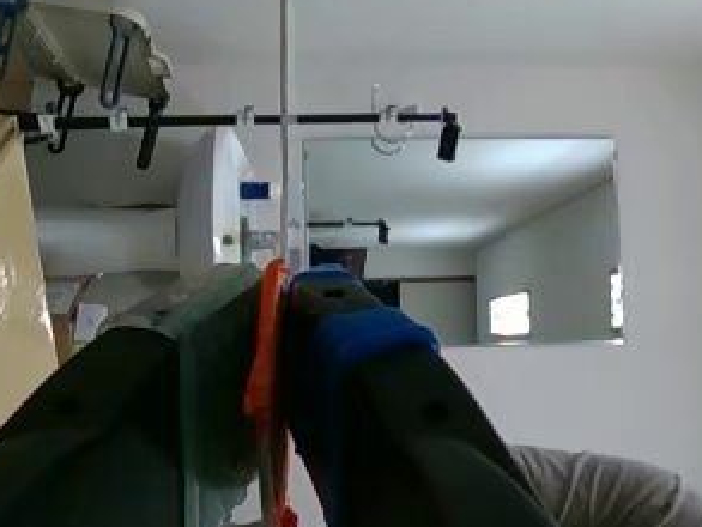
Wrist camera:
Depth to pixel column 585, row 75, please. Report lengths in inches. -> 103.7 in
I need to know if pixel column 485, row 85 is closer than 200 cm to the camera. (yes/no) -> no
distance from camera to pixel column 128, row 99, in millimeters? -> 2425 mm
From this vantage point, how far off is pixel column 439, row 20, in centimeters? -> 231.6 cm
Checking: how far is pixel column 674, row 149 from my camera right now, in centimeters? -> 261.3 cm
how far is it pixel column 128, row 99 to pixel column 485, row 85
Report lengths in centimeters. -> 97.8 cm
